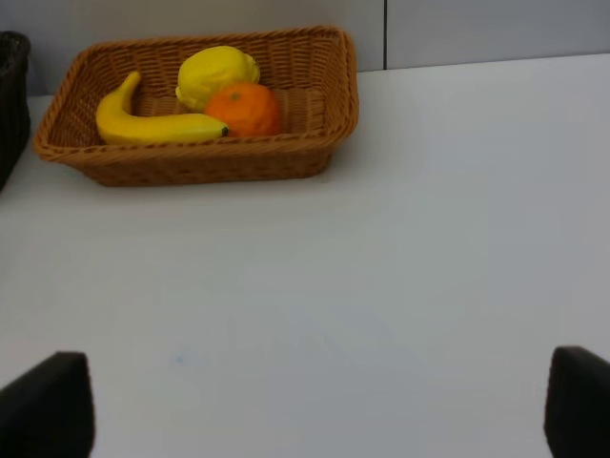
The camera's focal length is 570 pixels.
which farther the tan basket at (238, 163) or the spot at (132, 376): The tan basket at (238, 163).
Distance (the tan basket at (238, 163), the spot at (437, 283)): 21 cm.
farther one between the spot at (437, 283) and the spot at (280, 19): The spot at (280, 19).
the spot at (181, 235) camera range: 53 cm.
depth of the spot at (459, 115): 60 cm.
